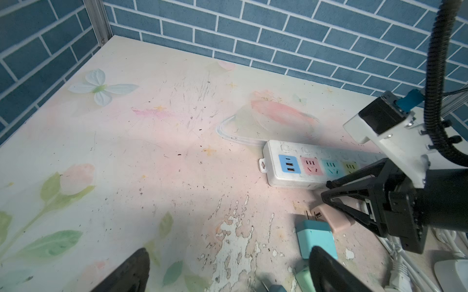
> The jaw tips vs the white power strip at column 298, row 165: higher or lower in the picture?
lower
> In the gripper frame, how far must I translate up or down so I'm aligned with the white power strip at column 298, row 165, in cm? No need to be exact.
5 down
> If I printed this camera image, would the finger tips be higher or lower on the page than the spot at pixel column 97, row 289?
higher
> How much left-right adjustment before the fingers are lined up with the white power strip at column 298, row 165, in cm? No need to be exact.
12 right
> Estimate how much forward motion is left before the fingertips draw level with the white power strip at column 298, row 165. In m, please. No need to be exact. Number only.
0.18
